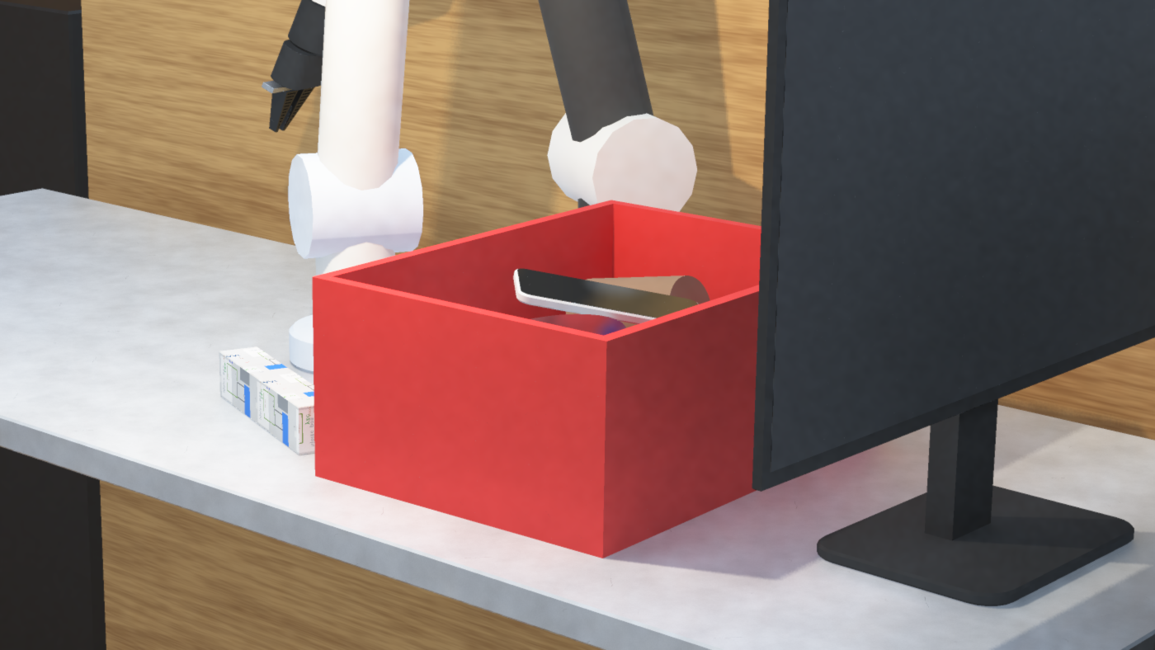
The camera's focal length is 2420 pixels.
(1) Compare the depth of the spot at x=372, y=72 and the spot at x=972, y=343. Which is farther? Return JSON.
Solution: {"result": "spot at x=372, y=72"}
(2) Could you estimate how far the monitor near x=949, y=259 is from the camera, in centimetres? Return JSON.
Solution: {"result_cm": 175}
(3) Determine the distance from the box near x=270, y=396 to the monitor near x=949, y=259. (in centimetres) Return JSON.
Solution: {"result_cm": 65}
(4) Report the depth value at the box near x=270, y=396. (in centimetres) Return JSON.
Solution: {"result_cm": 210}
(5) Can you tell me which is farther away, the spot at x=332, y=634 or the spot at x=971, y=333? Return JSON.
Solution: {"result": "spot at x=332, y=634"}
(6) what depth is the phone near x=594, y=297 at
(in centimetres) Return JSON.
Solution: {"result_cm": 200}
